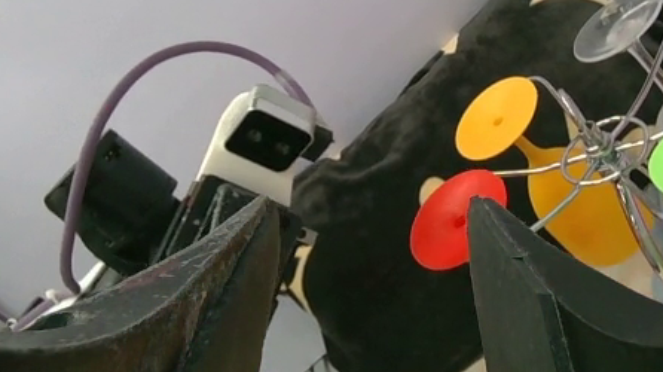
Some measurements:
Say whether the rack at pixel (616, 155) is left of the gripper.
No.
Ignoring left-right and up-down, how far ahead of the fingers along the approach axis is the rack at pixel (616, 155)?
12.8 centimetres.
